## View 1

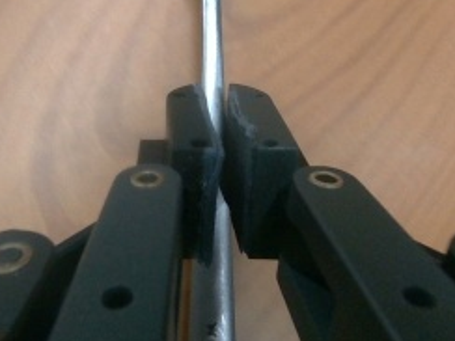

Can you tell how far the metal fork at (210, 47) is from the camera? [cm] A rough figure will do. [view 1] around 11 centimetres
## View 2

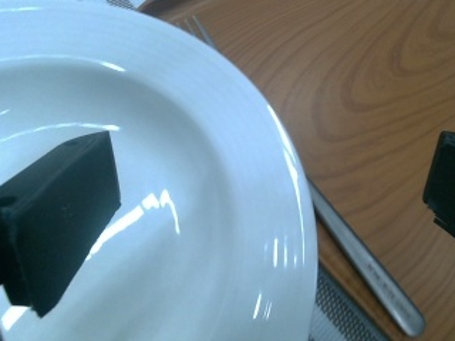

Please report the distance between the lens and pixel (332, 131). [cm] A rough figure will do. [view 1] around 13 centimetres
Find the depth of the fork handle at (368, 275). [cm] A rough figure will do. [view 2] around 14 centimetres
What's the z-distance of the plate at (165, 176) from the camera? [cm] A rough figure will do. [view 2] around 15 centimetres
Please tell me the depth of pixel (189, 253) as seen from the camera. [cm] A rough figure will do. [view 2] around 14 centimetres
